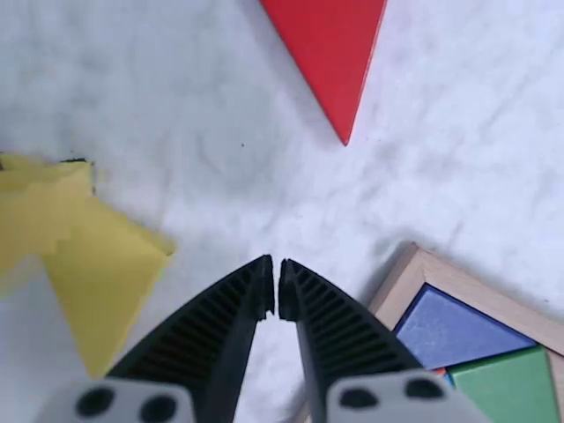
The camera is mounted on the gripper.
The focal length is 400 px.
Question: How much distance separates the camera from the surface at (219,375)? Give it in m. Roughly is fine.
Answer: roughly 0.08 m

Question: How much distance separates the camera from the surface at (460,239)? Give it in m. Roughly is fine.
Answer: roughly 0.15 m

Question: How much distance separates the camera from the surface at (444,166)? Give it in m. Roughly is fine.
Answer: roughly 0.14 m

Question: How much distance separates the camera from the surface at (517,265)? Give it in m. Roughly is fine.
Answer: roughly 0.15 m

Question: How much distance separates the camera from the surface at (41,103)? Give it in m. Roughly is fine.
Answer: roughly 0.14 m

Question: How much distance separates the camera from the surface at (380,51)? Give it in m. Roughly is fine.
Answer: roughly 0.13 m

